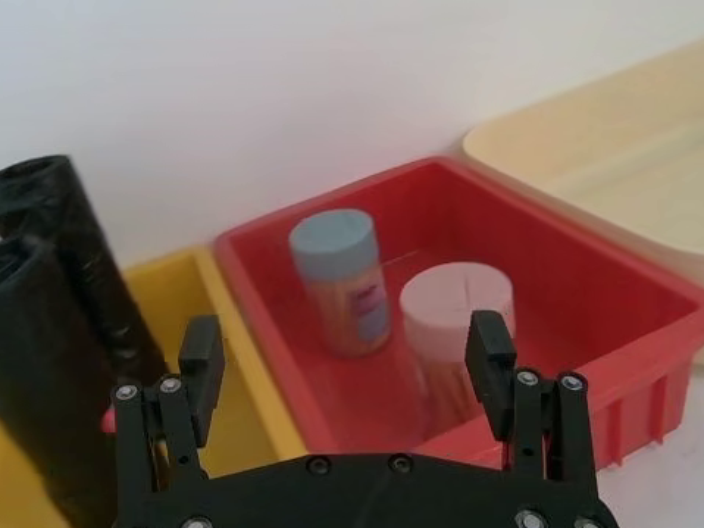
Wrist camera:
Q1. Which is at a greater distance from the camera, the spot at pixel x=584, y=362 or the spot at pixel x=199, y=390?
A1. The spot at pixel x=584, y=362

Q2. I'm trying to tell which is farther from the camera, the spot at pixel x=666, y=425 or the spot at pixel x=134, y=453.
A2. The spot at pixel x=666, y=425

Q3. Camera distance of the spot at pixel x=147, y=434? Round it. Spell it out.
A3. Fourteen centimetres

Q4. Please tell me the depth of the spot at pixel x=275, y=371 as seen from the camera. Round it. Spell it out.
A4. Twenty-seven centimetres

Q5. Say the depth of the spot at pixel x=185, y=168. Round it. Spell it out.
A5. Thirty-six centimetres

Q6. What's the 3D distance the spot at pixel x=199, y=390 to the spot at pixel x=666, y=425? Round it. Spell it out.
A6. Twenty-four centimetres

